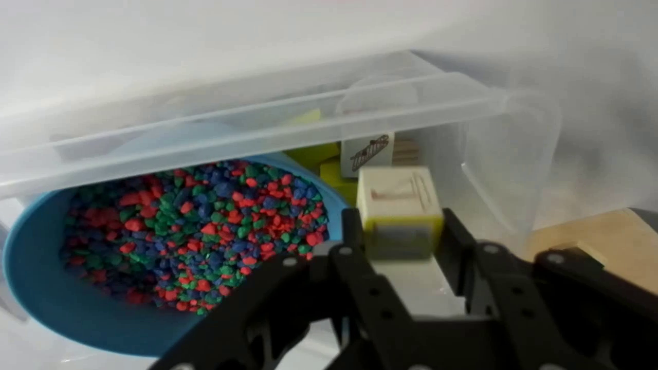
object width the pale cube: 3.3 cm.
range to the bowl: 19.1 cm.
